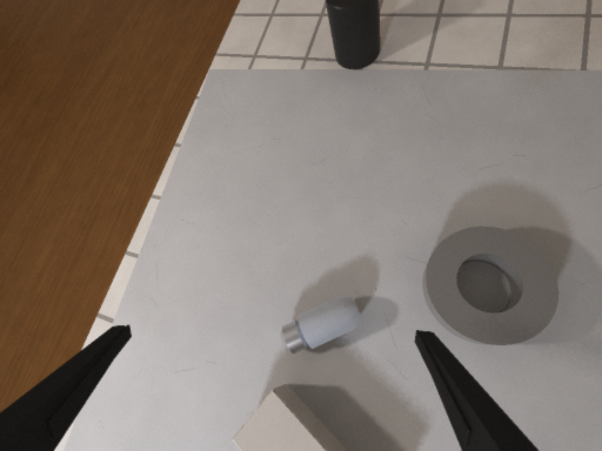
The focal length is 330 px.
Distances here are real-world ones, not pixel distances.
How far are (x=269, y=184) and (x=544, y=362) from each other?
0.657 feet

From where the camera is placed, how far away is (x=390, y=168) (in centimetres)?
23.2

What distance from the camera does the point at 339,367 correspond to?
19.8 cm

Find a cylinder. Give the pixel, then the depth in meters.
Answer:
(354, 32), 0.236 meters

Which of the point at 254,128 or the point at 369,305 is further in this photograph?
the point at 254,128

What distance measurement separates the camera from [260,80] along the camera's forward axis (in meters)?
0.29

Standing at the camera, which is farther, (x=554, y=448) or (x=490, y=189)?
(x=490, y=189)

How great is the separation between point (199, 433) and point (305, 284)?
0.11 metres

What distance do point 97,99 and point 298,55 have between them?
55.45 inches

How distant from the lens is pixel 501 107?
22.8 cm

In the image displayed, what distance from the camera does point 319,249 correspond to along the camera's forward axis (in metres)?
0.23

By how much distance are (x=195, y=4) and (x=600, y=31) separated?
1.58 meters

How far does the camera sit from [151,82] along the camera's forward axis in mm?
1312

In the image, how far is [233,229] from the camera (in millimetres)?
246

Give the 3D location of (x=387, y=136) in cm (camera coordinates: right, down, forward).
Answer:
(6.3, -6.5, 24.1)

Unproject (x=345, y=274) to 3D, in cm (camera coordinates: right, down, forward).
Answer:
(2.9, 3.2, 21.5)

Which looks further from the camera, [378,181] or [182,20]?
[182,20]

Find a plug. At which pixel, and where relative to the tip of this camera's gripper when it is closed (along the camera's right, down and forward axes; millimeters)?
(321, 324), offset (22, 18, 70)

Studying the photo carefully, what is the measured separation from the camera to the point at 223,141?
0.908 feet
